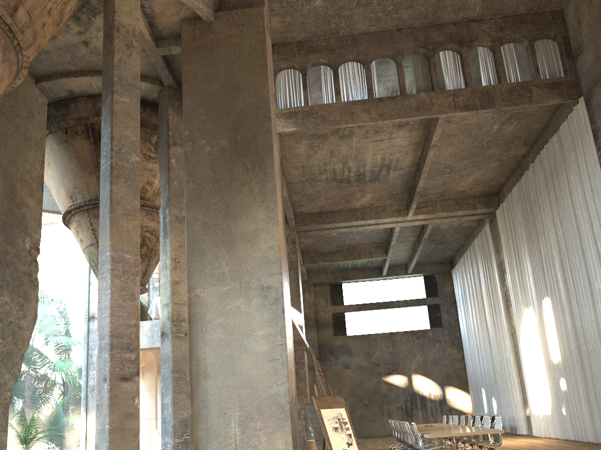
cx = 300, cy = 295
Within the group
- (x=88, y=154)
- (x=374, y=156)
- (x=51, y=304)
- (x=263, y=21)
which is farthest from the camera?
(x=51, y=304)

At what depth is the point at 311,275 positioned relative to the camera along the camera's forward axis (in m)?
29.9

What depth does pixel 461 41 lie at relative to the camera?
550 inches

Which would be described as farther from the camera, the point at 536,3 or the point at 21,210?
the point at 536,3

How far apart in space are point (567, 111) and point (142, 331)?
1292 centimetres

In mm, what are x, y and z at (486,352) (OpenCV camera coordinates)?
(8461, 2637, 23493)

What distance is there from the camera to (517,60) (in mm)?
17152

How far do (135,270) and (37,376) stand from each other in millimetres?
47047

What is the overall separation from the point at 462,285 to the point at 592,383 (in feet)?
43.8

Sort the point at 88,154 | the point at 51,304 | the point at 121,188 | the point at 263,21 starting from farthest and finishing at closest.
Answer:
1. the point at 51,304
2. the point at 88,154
3. the point at 263,21
4. the point at 121,188

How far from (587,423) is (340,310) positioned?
16.6 meters

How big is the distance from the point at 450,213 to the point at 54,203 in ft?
49.5

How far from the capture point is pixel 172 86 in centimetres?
775

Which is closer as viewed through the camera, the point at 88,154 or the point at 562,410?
the point at 88,154

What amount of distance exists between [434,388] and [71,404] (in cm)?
3471

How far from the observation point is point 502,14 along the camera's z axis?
1399 cm

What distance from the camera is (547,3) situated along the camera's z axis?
1372cm

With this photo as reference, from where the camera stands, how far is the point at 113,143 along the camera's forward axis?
5.47m

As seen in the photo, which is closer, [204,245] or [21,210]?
[204,245]

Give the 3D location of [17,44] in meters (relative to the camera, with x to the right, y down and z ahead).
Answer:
(-2.60, -2.31, 4.74)

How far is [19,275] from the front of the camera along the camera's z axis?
6.77 metres

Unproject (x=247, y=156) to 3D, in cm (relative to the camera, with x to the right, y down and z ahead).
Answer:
(-63, -165, 614)

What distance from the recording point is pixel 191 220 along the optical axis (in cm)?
601
